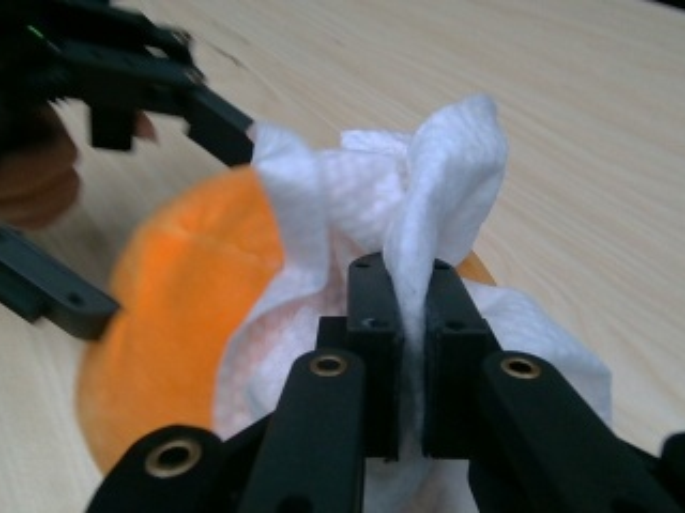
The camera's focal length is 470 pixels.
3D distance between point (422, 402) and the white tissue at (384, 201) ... 4.4 cm
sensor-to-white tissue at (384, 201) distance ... 10.3 cm
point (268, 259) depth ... 11.0 cm
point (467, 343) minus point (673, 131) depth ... -22.4 cm
